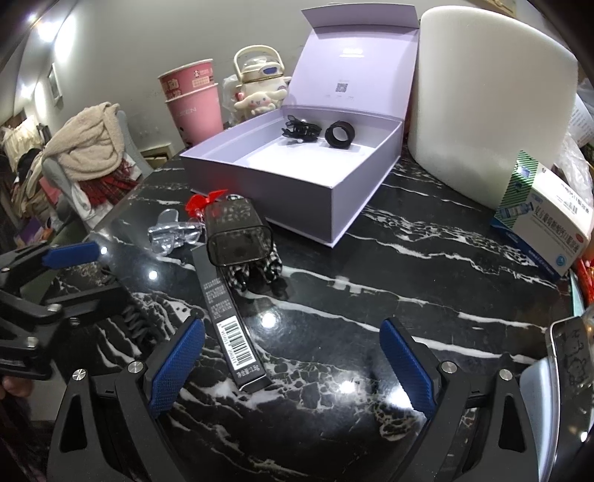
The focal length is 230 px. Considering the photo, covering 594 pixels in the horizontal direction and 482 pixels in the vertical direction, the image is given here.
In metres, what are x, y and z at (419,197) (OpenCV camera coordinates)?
(0.147, -0.065, 0.230)

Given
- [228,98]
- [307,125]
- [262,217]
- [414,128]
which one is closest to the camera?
[262,217]

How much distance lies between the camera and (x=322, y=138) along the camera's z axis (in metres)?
0.356

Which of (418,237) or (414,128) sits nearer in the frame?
(418,237)

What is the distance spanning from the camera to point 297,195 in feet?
0.581

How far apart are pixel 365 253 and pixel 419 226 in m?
0.070

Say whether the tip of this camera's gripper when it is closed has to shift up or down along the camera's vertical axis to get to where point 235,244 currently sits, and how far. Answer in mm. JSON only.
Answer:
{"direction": "up", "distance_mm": 43}

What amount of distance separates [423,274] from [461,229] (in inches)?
3.36

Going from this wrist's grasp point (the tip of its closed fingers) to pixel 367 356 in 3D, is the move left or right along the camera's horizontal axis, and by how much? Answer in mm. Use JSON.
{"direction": "right", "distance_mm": 46}

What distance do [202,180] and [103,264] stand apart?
172mm

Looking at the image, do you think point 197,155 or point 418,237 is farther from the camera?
point 197,155

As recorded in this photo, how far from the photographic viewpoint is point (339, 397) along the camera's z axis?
114 mm

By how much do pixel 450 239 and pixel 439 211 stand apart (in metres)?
0.043

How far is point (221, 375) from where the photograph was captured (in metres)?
0.130

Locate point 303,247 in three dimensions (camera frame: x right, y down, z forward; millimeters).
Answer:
(9, -5, 197)

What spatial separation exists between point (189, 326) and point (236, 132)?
0.309m

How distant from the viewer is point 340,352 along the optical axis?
134 mm

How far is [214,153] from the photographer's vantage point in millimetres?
296

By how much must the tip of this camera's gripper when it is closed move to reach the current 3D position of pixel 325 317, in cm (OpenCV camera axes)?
(2.1, 0.8, 2.2)

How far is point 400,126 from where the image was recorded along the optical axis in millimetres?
246

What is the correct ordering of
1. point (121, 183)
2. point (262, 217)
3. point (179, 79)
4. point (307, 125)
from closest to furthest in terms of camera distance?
point (262, 217), point (179, 79), point (307, 125), point (121, 183)

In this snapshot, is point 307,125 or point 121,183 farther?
point 121,183

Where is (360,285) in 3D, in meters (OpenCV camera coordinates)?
(0.051, 0.024, 0.165)

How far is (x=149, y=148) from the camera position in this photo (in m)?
0.905

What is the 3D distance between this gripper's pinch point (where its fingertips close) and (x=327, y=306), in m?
0.037

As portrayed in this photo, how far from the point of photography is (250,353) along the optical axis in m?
0.115

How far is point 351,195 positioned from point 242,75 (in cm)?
34.5
